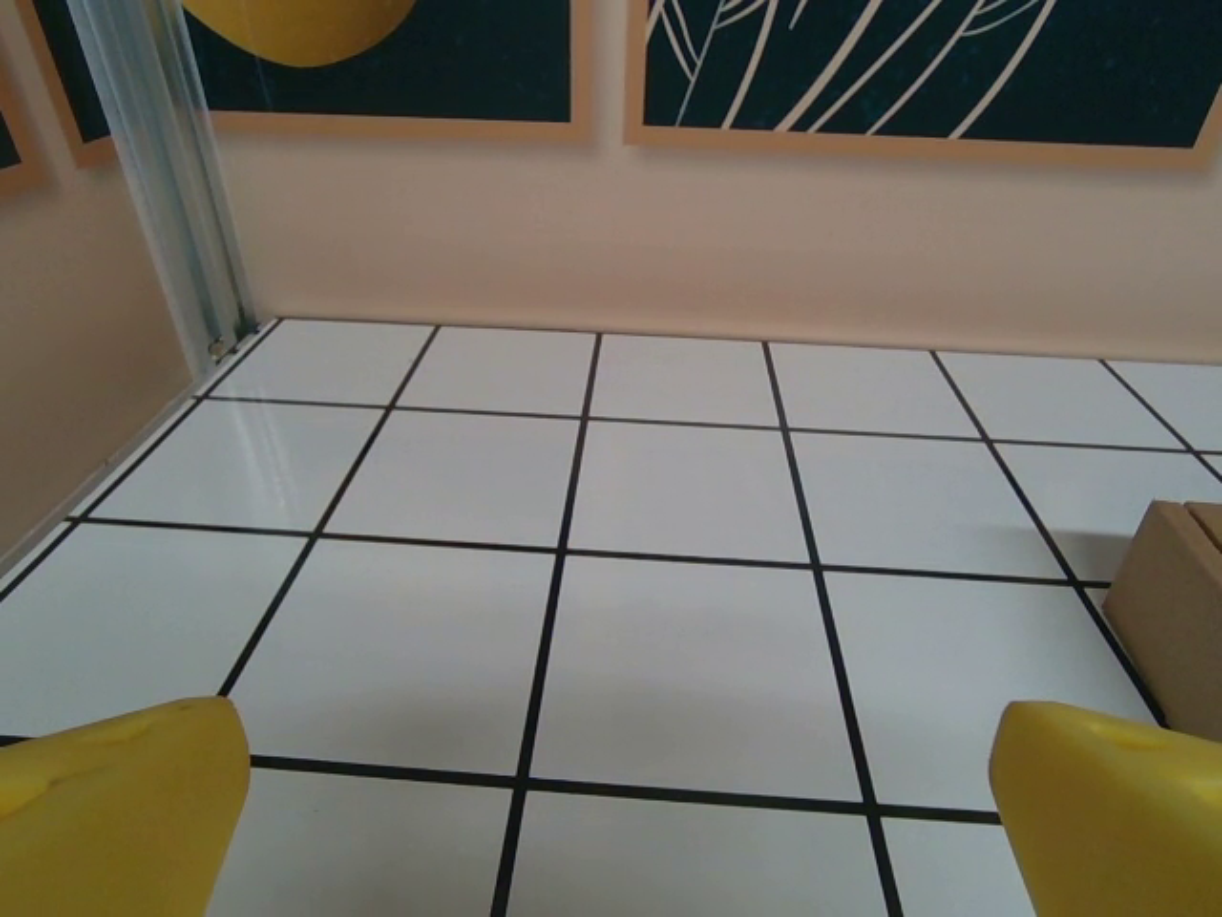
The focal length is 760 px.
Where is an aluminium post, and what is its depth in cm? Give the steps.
Position in the image: (191, 211)
Opposite edges: (131, 191), (216, 162)
Size in the image = √((216 - 131)² + (191 - 162)²) = 90 px
True size ≈ 5.1 cm
Depth = focal length · true size / size in the image = 760 · 5.1 / 90 = 43.1 cm
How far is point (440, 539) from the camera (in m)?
0.30
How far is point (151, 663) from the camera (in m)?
0.25
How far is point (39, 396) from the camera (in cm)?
35.5
